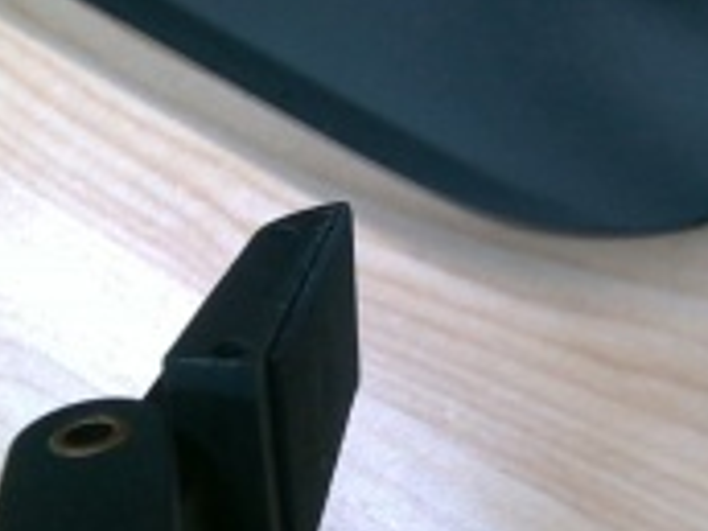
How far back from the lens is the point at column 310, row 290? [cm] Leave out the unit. 9
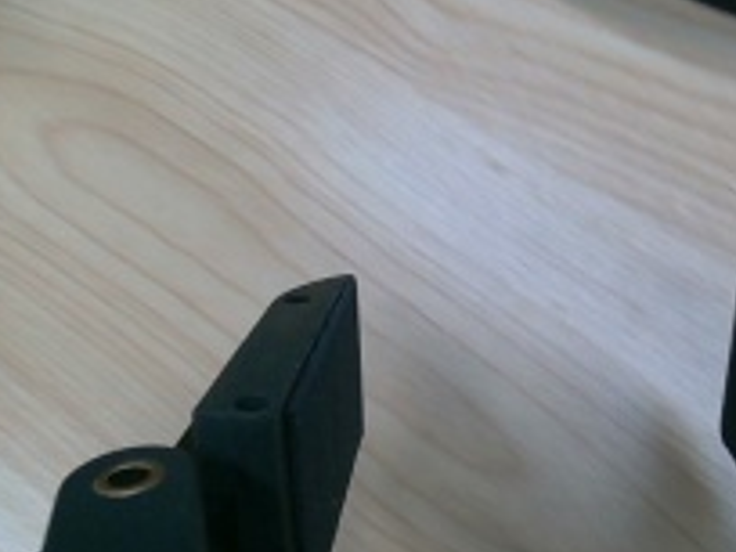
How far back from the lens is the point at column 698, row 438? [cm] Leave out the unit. 11
